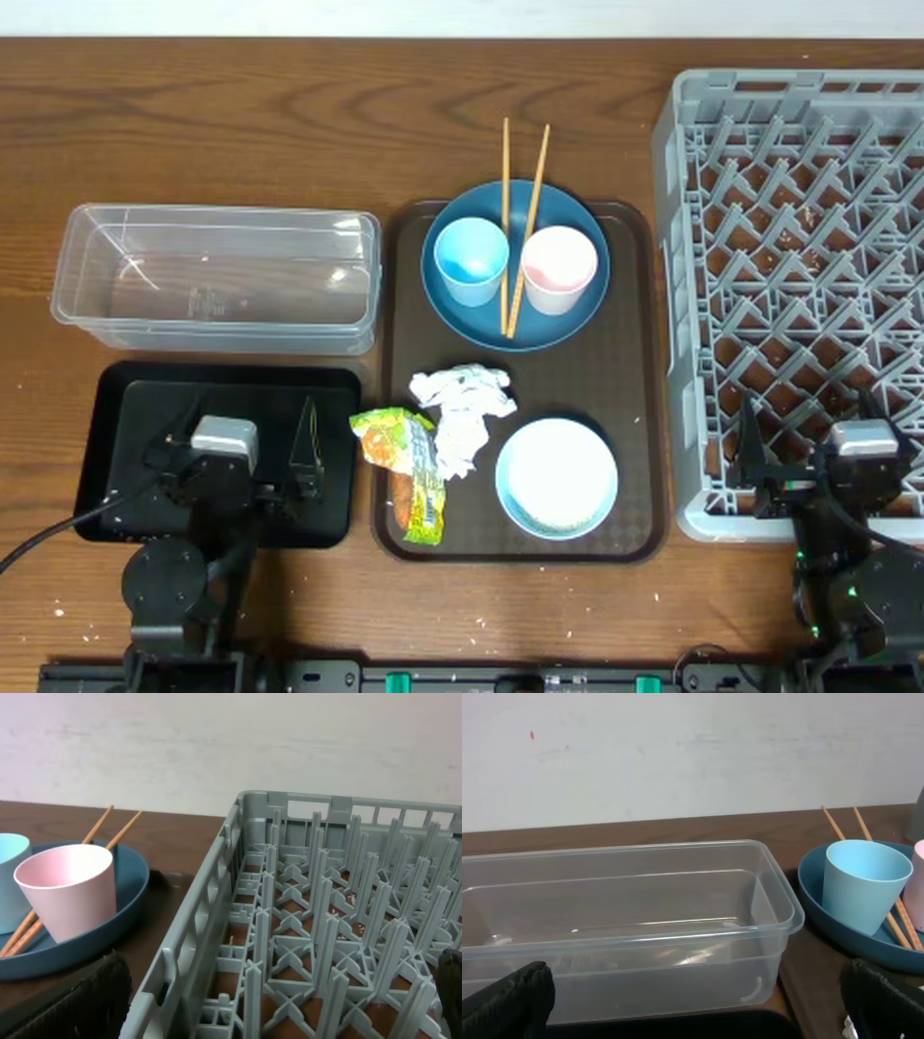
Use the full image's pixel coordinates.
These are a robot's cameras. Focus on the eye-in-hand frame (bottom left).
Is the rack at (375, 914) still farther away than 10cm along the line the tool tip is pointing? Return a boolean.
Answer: true
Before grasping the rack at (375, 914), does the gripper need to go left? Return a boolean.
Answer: false
